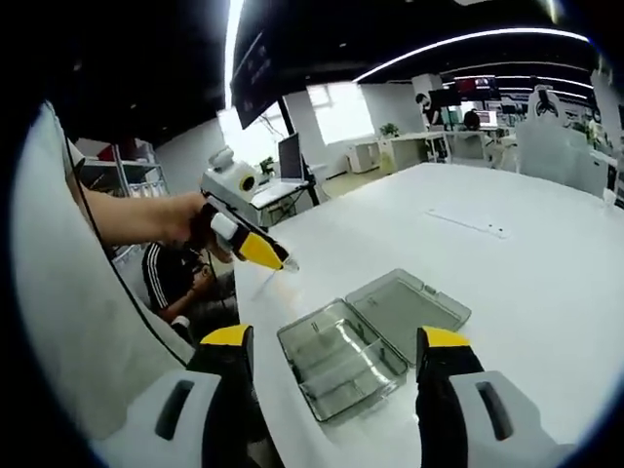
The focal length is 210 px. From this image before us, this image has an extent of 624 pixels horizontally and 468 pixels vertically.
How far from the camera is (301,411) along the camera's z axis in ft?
0.64

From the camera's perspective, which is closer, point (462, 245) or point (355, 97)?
point (462, 245)

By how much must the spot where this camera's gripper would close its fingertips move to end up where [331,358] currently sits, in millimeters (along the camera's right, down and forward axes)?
(-8, 121, 138)

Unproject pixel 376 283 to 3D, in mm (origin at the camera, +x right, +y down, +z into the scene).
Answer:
(82, 78, 339)

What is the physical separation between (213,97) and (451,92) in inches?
171.90

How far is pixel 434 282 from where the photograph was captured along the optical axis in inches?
13.04

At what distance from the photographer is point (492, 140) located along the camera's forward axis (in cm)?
142.3

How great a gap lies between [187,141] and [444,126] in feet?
17.05

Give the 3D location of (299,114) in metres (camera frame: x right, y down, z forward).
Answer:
(-0.665, -2.846, 4.122)

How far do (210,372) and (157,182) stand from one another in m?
3.55

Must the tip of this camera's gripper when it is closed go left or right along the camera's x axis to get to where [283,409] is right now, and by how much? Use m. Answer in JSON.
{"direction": "left", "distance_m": 0.073}

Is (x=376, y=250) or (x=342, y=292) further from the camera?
(x=376, y=250)

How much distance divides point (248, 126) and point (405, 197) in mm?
935

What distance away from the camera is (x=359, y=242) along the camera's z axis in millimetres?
539

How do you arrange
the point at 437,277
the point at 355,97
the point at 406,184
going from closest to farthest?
the point at 437,277
the point at 406,184
the point at 355,97

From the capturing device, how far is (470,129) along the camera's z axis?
1459 mm

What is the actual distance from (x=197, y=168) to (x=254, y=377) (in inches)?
174.54

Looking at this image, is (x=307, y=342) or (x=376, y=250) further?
(x=376, y=250)

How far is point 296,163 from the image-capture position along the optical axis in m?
0.95

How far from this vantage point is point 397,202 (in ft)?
2.32

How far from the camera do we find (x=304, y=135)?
4326mm

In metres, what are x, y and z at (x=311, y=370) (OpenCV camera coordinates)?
(-0.025, 0.192, 0.254)

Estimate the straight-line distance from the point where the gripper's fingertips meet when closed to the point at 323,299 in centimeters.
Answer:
26.8

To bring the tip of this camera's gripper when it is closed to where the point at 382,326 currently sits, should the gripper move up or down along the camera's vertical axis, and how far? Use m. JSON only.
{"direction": "down", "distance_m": 0.071}

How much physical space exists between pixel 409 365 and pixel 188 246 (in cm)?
33.9

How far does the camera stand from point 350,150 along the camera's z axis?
4.66 metres

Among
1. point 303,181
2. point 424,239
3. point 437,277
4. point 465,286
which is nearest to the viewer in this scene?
point 465,286
